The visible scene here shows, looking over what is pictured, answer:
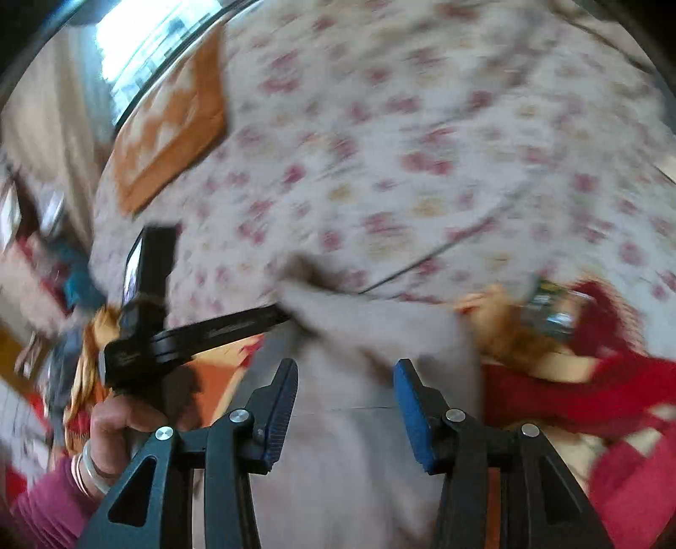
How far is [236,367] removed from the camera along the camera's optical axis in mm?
371

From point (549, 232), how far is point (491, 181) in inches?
3.35

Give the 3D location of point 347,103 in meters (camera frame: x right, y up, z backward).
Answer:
(0.008, 0.239, -0.254)

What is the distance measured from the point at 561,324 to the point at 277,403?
25.6 cm

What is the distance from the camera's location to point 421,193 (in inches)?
10.06

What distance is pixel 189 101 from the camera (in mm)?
270

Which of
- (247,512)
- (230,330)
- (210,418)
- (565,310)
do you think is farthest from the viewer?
(210,418)

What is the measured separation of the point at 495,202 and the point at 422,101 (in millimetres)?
145

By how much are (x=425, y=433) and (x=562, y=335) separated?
0.699 ft

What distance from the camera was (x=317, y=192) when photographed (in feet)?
0.99

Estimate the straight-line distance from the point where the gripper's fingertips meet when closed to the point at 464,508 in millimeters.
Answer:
93

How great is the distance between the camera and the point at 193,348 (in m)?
0.14

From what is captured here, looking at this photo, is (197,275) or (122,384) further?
(197,275)

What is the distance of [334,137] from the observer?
0.28m

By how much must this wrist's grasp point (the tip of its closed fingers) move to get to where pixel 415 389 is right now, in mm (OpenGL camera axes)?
(29, 1, 33)

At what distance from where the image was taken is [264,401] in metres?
0.09

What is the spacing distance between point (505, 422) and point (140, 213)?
70.4 cm

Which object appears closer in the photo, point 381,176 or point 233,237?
point 381,176

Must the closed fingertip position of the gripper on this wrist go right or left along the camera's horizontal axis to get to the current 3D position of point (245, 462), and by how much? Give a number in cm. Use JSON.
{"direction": "left", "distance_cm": 3.0}

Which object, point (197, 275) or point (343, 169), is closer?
point (343, 169)

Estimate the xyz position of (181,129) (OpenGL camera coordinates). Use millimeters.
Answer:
(-256, 272, -296)

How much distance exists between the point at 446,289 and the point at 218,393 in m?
0.34

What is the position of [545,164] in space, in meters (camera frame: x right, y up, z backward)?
(0.217, 0.143, -0.185)

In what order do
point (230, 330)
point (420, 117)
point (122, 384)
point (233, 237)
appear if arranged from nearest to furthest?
point (122, 384), point (230, 330), point (420, 117), point (233, 237)

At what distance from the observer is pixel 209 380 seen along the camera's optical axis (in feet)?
1.23

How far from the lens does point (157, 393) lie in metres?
0.13

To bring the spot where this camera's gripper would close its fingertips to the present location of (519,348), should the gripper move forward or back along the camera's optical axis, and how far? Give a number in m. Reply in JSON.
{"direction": "forward", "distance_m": 0.070}
